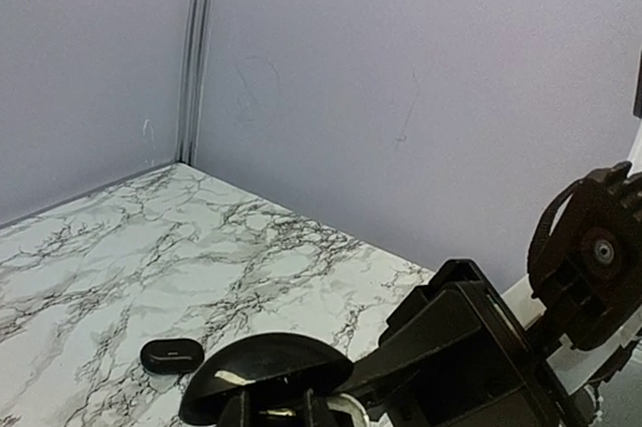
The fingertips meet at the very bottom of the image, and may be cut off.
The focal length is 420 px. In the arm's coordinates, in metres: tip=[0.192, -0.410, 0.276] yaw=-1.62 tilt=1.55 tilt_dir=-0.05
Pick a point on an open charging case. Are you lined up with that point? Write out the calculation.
Open charging case: at (266, 365)
Going straight down, the gripper lands at: (275, 421)
Offset right in the picture ≈ -0.003 m
Offset up in the picture ≈ 0.010 m
Picture right, in the arm's axes = (cos(yaw), sin(yaw)) = (cos(-1.62), sin(-1.62)) = (-0.049, -0.999)
Picture up, in the arm's axes = (-sin(yaw), cos(yaw)) = (0.999, -0.049)
Move = offset right * picture right + offset up * picture up = -0.003 * (-0.049, -0.999) + 0.010 * (0.999, -0.049) = (0.010, 0.003) m
New position = tip + move = (0.192, -0.410) + (0.010, 0.003) = (0.202, -0.407) m
Length of the move = sqrt(0.010^2 + 0.003^2) = 0.010 m
Lined up (within 0.02 m)? 0.010 < 0.02, so yes
